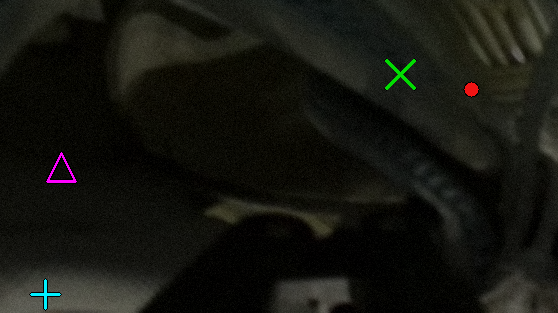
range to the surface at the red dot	143 mm.
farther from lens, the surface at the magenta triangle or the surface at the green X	The surface at the magenta triangle.
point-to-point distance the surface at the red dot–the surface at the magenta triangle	91 mm.
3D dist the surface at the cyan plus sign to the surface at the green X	80 mm.
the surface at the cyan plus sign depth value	150 mm.
